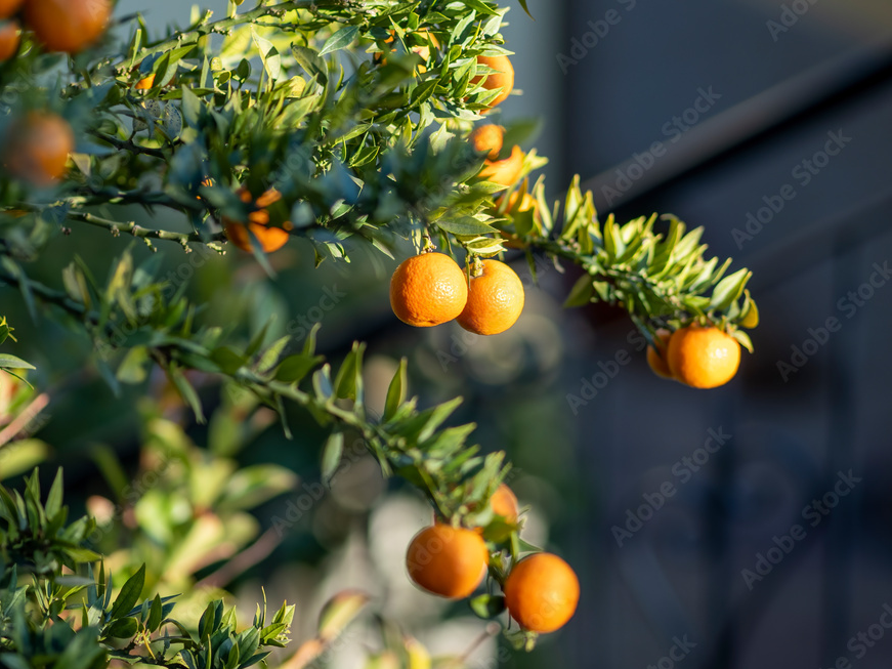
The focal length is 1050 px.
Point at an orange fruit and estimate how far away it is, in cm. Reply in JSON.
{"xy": [542, 592], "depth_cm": 60.7}
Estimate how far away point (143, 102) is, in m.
0.529
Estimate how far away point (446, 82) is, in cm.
53.4
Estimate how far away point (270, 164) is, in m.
0.463
